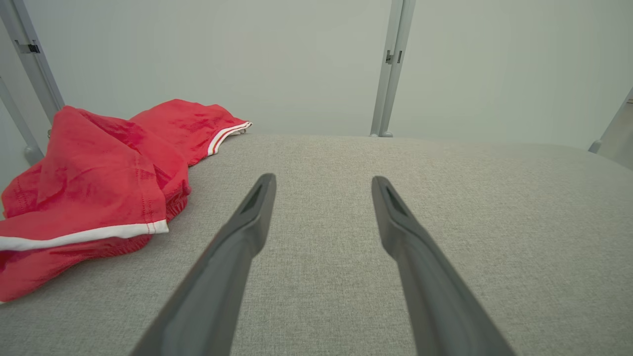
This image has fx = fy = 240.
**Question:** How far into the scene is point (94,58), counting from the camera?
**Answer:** 0.619 metres from the camera.

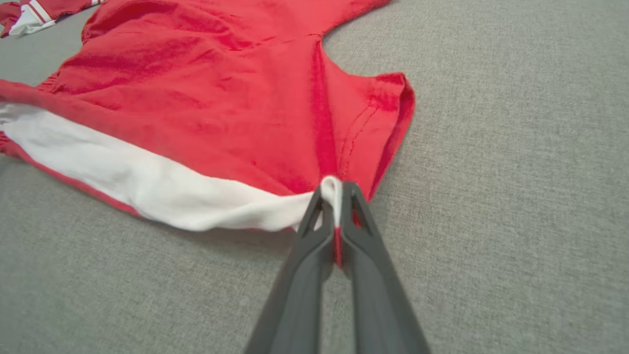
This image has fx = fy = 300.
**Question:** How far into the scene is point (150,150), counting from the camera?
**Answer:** 0.165 metres from the camera.

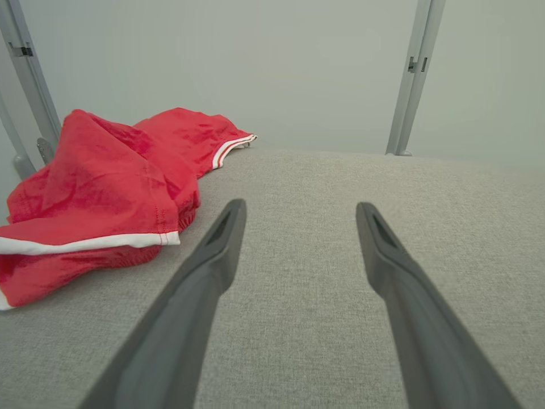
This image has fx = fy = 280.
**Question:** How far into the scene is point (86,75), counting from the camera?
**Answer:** 0.718 metres from the camera.

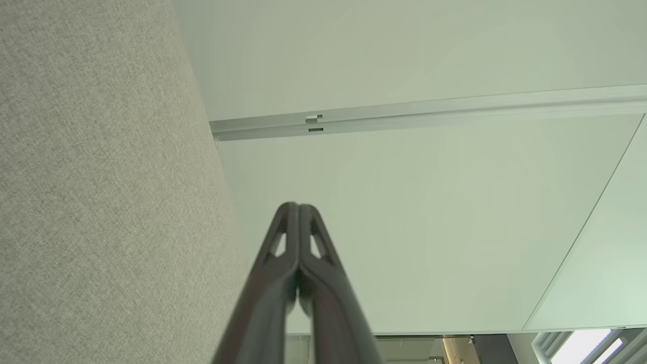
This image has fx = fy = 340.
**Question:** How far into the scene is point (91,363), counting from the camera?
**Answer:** 0.167 metres from the camera.

